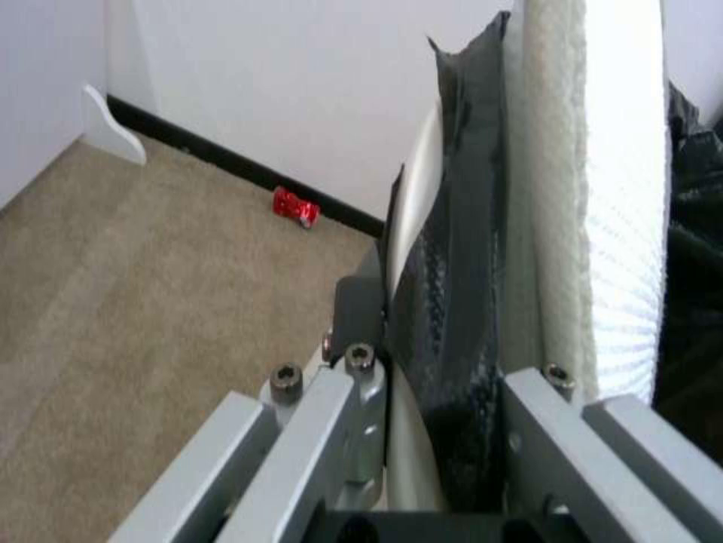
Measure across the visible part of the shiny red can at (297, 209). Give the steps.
Actual size ~ 13.0 cm
Opposite edges: (273, 197), (316, 219)
Apparent size = sqrt((316 - 273)**2 + (219 - 197)**2) = 48 px
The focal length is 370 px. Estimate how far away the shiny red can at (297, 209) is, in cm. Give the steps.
Depth = focal length * actual size / apparent size = 370 * 13.0 / 48 = 100.2 cm
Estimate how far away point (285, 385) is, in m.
0.09
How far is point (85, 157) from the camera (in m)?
0.89
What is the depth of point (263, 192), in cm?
109.7
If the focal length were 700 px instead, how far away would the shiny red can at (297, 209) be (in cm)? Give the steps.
Depth = focal length * actual size / apparent size = 700 * 13.0 / 48 = 189.6 cm
